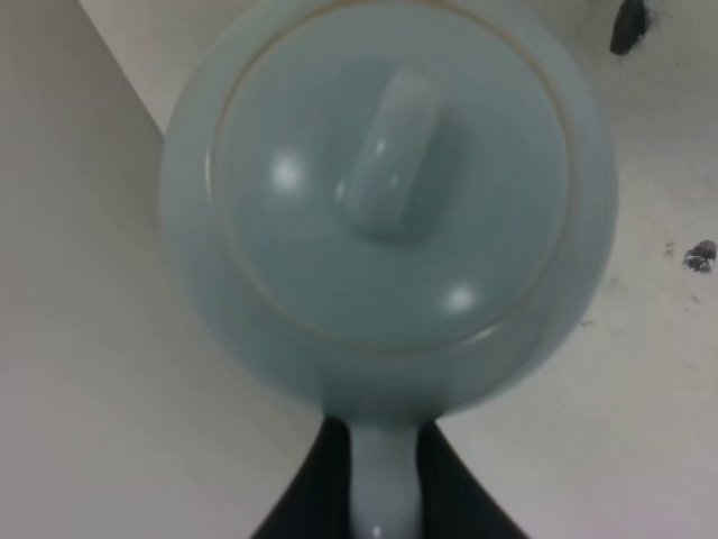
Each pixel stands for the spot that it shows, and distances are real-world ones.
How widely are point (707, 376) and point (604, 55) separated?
0.104 meters

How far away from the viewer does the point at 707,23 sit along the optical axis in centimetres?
15.5

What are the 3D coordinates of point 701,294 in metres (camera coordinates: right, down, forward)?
(0.097, 0.008, 0.194)

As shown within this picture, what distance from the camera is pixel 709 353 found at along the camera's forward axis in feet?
0.668

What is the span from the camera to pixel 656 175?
0.594ft

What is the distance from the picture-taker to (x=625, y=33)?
16.3 centimetres

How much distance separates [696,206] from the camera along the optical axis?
18.0cm

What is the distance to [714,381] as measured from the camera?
0.208 meters

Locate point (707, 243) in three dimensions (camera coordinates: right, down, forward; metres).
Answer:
(0.094, -0.006, 0.185)

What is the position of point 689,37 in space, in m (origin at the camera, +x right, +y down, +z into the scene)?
(0.076, -0.052, 0.158)

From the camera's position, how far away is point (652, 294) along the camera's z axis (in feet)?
0.666

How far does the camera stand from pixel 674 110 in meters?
0.169

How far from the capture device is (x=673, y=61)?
0.163 meters
